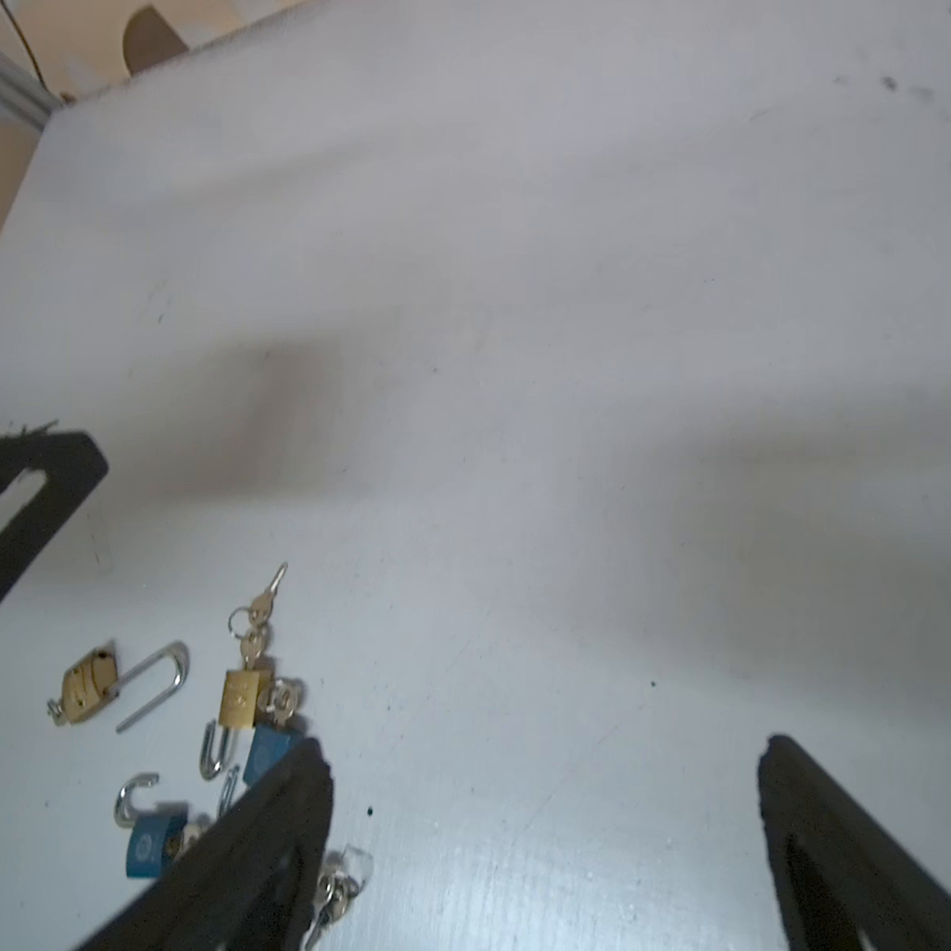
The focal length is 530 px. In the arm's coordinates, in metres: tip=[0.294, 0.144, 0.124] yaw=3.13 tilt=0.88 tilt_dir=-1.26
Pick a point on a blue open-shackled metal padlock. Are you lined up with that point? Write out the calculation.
Blue open-shackled metal padlock: at (164, 834)
Spot straight below the gripper: (654, 717)
Gap right in the image ≈ -0.234 m
Gap up in the image ≈ -0.051 m
Image right, in the arm's axes = (cos(yaw), sin(yaw)) = (cos(3.13), sin(3.13)) = (-1.000, 0.012)
Image up, in the arm's axes = (-sin(yaw), cos(yaw)) = (-0.012, -1.000)
Move = gap right * image right + gap up * image up = -0.234 * (-1.000, 0.012) + (-0.051) * (-0.012, -1.000) = (0.235, 0.048) m
Goal = tip + move = (0.294, 0.144) + (0.235, 0.048) = (0.529, 0.192) m
Distance to move = sqrt(0.235^2 + 0.048^2) = 0.240 m
Lined up (within 0.02 m)? 0.240 >= 0.02, so no
